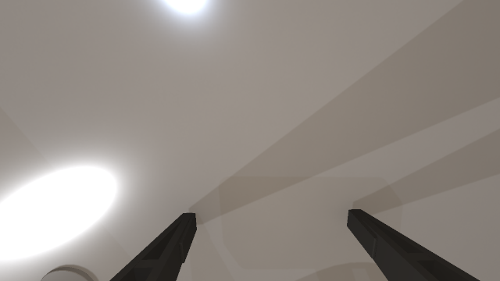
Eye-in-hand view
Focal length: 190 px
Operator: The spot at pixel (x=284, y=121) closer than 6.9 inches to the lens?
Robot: yes
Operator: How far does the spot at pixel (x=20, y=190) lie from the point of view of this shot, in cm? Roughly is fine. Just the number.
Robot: 8
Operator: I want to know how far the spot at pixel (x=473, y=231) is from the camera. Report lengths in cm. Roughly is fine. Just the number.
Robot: 9
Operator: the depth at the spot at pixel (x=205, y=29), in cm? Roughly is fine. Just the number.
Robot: 7
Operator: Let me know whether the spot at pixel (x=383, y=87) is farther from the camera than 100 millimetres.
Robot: no
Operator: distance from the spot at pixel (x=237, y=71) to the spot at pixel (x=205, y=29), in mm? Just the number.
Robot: 18
